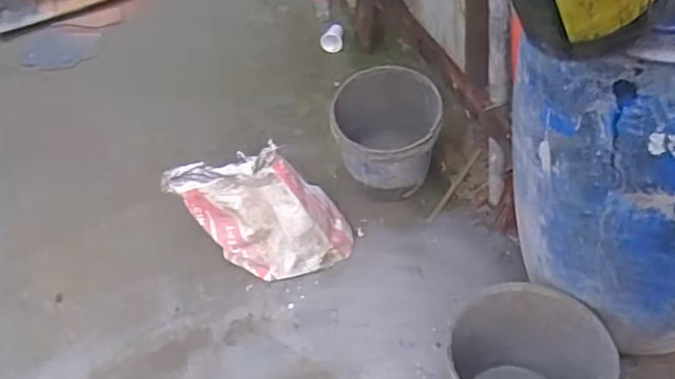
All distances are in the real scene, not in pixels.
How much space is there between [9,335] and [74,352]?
0.23 m

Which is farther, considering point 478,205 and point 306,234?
point 478,205

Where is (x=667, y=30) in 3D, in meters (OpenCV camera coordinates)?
(0.396, -0.191, 0.701)

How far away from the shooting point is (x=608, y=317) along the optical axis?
112.8 centimetres

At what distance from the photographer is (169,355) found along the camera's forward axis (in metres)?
1.58

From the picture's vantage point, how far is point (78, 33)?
8.181 ft

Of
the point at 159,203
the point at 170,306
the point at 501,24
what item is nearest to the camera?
the point at 501,24

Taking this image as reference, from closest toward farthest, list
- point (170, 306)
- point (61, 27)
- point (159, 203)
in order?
point (170, 306) → point (159, 203) → point (61, 27)

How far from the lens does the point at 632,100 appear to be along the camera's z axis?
772 mm

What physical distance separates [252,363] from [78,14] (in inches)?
72.64

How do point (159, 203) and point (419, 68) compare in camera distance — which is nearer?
point (419, 68)

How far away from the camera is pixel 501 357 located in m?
1.40

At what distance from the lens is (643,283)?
1.00m

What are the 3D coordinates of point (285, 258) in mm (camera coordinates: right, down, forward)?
(-143, 191, 1614)

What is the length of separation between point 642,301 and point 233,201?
0.95 metres

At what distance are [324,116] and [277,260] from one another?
64.0cm

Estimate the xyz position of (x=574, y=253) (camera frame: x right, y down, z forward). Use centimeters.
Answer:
(42.9, 11.6, 105.6)

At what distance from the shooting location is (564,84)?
84.1 centimetres

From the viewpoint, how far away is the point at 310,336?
154.9 centimetres

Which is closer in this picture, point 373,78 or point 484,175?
point 373,78

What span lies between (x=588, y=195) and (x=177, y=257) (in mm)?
1252

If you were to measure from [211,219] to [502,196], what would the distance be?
80.8 cm

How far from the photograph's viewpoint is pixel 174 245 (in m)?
1.81
